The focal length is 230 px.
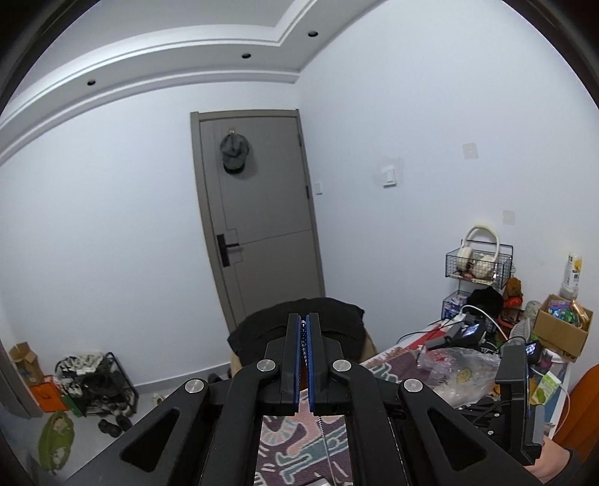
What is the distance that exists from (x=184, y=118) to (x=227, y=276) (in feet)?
4.067

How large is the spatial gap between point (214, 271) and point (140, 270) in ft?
1.853

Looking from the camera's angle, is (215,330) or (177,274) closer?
(177,274)

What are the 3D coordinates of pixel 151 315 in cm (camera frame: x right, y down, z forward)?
(-111.0, 40.7, 140.2)

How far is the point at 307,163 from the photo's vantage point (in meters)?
1.771

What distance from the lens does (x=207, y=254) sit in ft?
5.090

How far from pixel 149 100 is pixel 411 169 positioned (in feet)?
5.988

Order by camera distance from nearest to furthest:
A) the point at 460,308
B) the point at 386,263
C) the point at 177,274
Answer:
the point at 460,308, the point at 386,263, the point at 177,274

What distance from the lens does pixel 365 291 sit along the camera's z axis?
59.52 inches

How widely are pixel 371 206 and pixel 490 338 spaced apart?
95.5cm

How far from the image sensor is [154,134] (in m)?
1.212

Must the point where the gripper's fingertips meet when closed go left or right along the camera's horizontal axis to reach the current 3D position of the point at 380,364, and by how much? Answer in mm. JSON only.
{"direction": "right", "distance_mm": 241}

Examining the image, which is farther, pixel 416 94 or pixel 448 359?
pixel 416 94

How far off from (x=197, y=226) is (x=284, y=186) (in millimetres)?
723

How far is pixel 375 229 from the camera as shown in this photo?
1.297m

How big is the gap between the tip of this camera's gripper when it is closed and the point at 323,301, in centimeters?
74.3

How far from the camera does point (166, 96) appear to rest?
117.1 centimetres

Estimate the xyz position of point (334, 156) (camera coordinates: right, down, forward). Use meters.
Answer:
(0.221, -0.707, 1.455)

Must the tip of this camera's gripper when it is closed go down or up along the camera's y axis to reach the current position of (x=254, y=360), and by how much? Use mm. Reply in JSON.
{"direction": "down", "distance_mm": 286}

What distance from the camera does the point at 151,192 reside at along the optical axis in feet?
4.245

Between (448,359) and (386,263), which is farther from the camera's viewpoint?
(386,263)

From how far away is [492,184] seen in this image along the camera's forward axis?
0.613 metres

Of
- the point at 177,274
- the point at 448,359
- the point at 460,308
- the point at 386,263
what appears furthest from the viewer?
the point at 177,274

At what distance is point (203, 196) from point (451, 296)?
1.580 m

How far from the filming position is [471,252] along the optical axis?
70.4 cm

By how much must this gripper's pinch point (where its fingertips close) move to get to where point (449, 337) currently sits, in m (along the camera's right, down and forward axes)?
(0.440, 0.194, 0.425)

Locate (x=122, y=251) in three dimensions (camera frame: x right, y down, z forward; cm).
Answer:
(-124.7, -5.8, 125.0)
